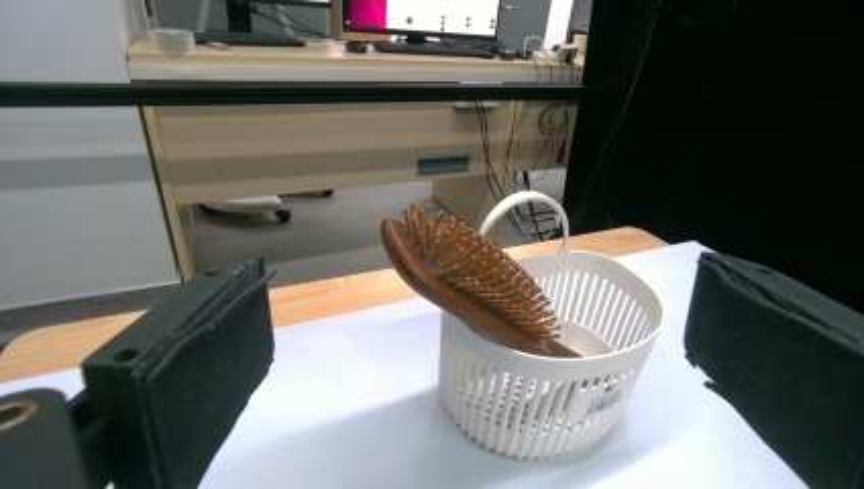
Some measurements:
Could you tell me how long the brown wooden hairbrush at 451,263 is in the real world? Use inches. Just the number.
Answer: 5.0
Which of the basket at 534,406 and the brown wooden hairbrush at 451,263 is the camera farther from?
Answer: basket
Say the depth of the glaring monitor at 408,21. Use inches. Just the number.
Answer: 64.1
